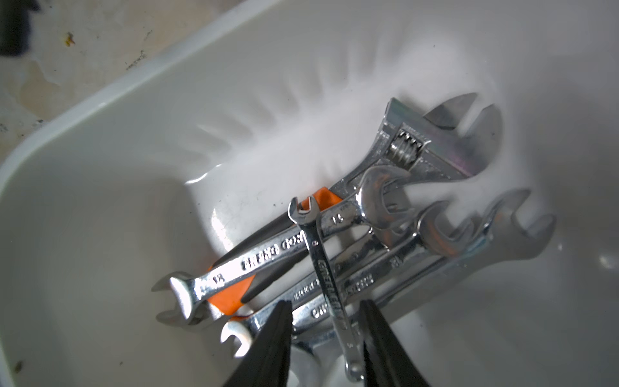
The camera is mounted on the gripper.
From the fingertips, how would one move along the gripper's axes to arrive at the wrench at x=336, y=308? 0.9 centimetres right, 0.9 centimetres up and 0.3 centimetres back
